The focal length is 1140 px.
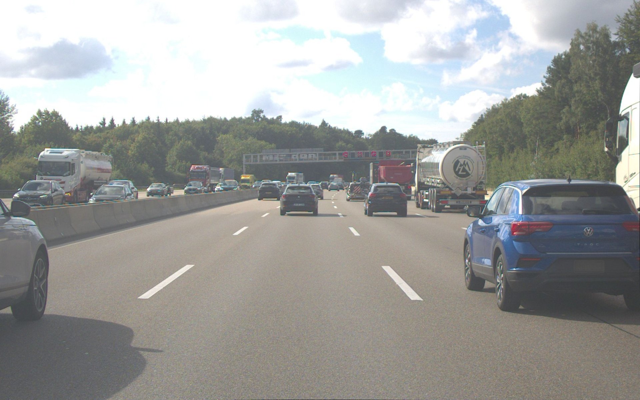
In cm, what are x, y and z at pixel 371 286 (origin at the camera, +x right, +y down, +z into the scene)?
(79, 131, 1667)

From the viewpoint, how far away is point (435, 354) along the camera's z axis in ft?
33.3

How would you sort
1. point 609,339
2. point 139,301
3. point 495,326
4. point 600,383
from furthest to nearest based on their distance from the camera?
point 139,301
point 495,326
point 609,339
point 600,383

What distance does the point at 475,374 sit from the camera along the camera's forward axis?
9089 mm

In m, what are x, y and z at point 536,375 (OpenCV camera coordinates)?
(1.76, 1.43, 9.19)

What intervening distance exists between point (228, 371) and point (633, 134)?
48.0ft

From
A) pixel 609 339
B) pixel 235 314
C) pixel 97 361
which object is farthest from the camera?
pixel 235 314

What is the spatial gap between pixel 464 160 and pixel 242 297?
137 ft

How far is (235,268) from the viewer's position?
65.5ft

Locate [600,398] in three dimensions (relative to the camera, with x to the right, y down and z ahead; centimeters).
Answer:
(201, 143, 813)

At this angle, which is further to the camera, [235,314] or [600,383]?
[235,314]

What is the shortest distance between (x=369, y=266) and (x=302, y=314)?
7602 millimetres

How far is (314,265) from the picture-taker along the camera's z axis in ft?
68.2

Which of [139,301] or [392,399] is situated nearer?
[392,399]

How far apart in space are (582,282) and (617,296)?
1.21ft

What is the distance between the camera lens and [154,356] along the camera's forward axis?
9.99 meters

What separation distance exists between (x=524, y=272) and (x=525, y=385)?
292 centimetres

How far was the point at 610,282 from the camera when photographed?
37.3 feet

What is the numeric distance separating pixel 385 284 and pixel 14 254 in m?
7.31

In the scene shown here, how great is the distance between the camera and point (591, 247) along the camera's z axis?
37.6 feet

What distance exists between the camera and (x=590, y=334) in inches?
451

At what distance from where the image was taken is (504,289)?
14.3 metres

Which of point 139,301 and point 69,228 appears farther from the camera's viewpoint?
point 69,228
